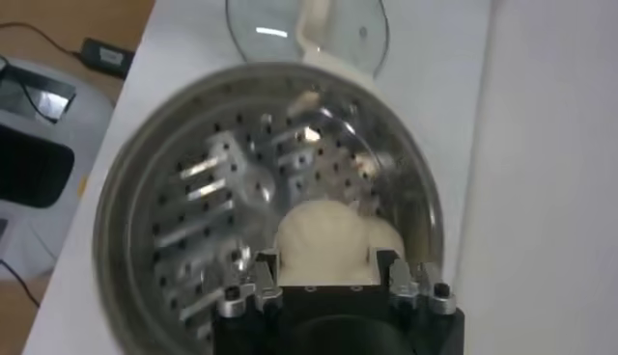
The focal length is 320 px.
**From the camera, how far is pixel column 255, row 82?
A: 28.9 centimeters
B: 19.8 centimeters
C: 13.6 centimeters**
A

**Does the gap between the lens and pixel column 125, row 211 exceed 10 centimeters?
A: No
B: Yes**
B

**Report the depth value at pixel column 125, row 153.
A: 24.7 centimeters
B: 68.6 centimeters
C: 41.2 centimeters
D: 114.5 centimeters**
A

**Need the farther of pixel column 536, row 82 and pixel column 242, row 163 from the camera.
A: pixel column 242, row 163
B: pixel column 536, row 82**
B

